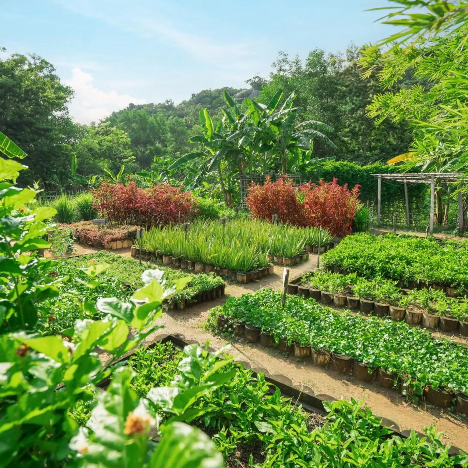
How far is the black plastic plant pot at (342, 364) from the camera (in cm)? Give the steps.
Opposite edges: (331, 355), (353, 361)
Actual size ≈ 23.7 cm
Apparent size = √((353 − 331)² + (361 − 355)²) = 23 px
Focal length ≈ 350 px
Distance from the camera = focal length × actual size ÷ apparent size = 350 × 23.7 ÷ 23 = 360.7 cm
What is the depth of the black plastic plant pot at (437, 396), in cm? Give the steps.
Opposite edges: (424, 394), (452, 402)
Actual size ≈ 24.7 cm
Apparent size = √((452 − 424)² + (402 − 394)²) = 29 px
Distance from the camera = focal length × actual size ÷ apparent size = 350 × 24.7 ÷ 29 = 298.1 cm
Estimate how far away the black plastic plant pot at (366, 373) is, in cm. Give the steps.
Opposite edges: (353, 368), (375, 377)
Actual size ≈ 23.9 cm
Apparent size = √((375 − 353)² + (377 − 368)²) = 24 px
Distance from the camera = focal length × actual size ÷ apparent size = 350 × 23.9 ÷ 24 = 348.5 cm
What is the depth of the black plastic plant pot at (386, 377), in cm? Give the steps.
Opposite edges: (385, 370), (385, 388)
Actual size ≈ 16.8 cm
Apparent size = 388 − 370 = 18 px
Distance from the camera = focal length × actual size ÷ apparent size = 350 × 16.8 ÷ 18 = 326.7 cm
